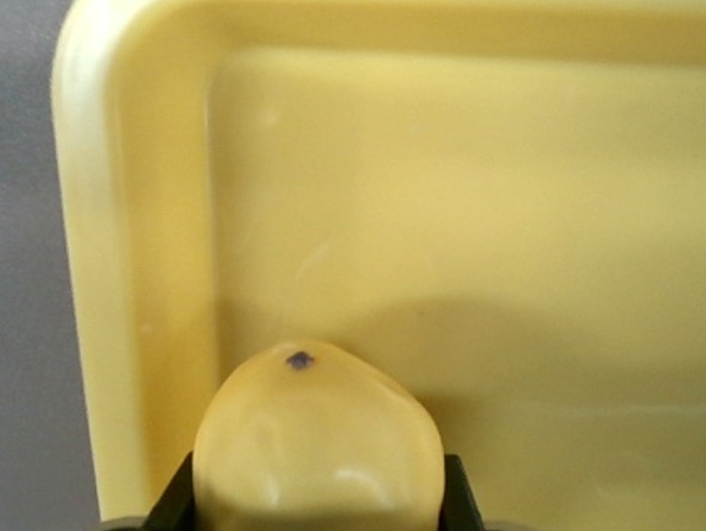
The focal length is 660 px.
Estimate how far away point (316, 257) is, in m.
0.17
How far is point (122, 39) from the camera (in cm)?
13.8
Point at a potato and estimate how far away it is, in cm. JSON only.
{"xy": [309, 489], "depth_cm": 11.3}
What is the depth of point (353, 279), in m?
0.17
